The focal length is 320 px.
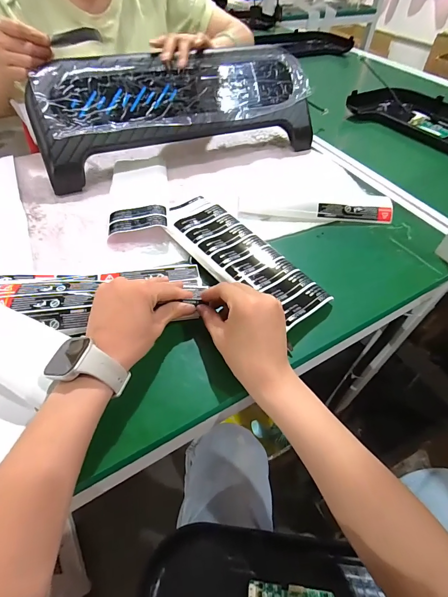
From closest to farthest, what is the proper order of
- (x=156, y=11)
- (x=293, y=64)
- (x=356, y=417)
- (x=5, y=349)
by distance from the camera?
(x=5, y=349), (x=293, y=64), (x=156, y=11), (x=356, y=417)

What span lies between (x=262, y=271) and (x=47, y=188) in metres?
0.388

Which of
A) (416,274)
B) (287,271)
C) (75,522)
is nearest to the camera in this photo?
(287,271)

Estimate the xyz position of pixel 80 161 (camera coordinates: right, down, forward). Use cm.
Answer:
(-22.3, -21.3, 50.2)

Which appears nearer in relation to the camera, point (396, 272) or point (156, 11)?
point (396, 272)

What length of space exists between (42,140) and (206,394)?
44.4cm

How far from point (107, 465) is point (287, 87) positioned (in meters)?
0.647

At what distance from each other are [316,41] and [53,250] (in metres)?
1.283

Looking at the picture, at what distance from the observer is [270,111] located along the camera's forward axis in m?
0.588

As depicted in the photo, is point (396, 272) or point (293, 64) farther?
point (293, 64)

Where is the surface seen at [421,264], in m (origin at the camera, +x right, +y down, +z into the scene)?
(0.277, -0.047, 0.455)

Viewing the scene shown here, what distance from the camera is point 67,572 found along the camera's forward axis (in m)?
0.763

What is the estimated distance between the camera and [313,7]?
166.2 centimetres

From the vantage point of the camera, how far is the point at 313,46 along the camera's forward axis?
1191mm

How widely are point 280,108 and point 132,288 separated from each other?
482 mm

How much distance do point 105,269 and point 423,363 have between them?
42.88 inches

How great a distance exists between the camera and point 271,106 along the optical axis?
58.7 centimetres

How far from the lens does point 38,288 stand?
37.4 cm

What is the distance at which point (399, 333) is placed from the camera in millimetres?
589

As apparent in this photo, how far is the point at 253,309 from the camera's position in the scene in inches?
11.39

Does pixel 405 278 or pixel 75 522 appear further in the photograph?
pixel 75 522

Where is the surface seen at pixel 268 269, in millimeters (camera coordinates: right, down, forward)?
(56, -36, 405)

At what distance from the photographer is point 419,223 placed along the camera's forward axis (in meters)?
0.516
